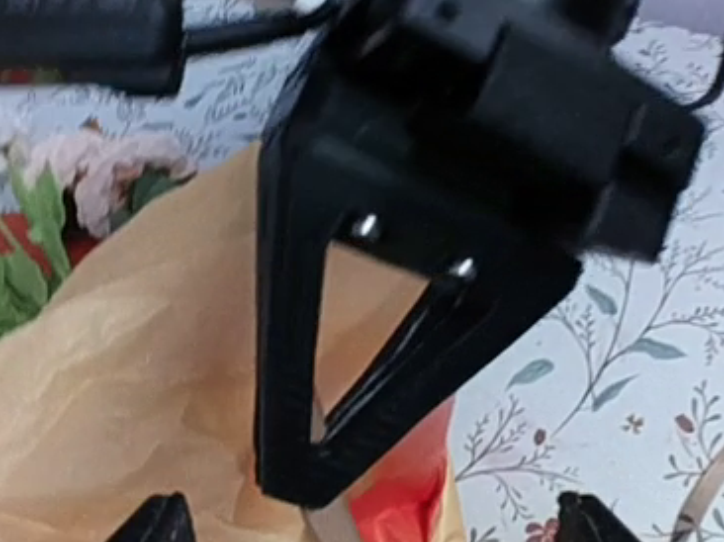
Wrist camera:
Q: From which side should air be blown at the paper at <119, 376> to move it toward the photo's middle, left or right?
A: Left.
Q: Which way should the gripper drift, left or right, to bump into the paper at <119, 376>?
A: Left.
